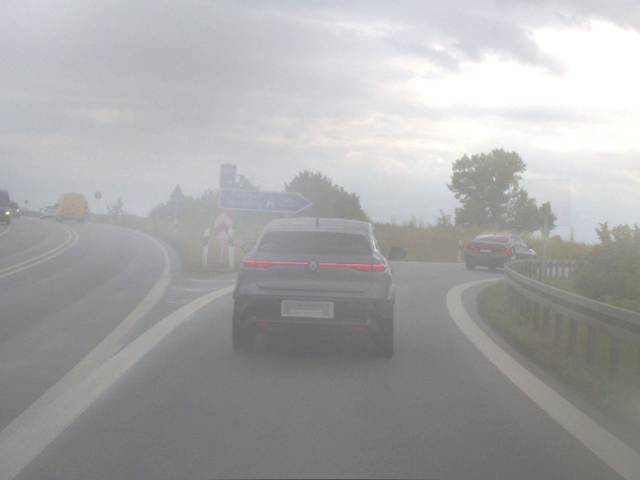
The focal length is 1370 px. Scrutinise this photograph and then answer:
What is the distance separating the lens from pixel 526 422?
10.5 m

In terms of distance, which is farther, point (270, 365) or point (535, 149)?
point (535, 149)

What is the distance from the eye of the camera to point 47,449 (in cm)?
859

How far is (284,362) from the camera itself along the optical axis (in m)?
13.7

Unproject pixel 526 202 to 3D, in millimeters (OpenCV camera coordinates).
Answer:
(5473, -983, 36316)

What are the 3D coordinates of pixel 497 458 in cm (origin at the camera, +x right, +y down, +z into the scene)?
(114, 140, 882)

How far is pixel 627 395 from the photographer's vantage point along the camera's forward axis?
12.7 meters

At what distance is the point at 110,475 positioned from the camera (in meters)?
7.76

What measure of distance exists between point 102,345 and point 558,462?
765 centimetres

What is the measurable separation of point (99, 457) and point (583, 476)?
9.66 ft

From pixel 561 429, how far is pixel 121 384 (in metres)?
3.90

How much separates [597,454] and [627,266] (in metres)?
27.5

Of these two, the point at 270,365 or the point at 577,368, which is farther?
the point at 577,368

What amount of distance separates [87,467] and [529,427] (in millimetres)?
3615

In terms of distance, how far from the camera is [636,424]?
10646 millimetres

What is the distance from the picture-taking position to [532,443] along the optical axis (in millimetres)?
9572

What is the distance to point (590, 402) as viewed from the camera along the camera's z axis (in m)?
11.6

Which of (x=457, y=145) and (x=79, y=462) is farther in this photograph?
(x=457, y=145)

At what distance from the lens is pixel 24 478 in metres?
7.68

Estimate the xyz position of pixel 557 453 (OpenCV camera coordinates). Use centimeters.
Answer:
(153, 137, 888)

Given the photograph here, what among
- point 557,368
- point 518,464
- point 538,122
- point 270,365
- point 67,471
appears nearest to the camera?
point 67,471

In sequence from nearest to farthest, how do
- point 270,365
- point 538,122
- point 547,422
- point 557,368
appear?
point 547,422 < point 270,365 < point 557,368 < point 538,122

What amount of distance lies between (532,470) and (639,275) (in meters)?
27.4
